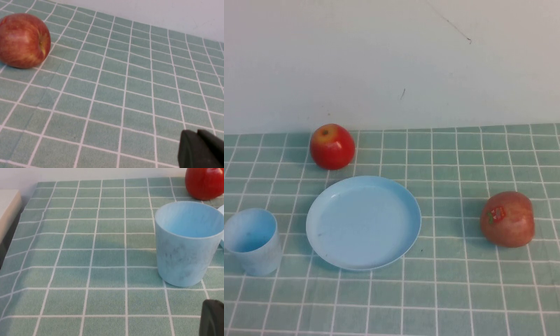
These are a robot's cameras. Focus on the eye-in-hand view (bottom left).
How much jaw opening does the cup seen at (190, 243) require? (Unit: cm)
7.0cm.
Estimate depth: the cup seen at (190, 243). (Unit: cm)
27.6cm.
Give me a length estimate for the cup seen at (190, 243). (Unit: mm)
107mm.
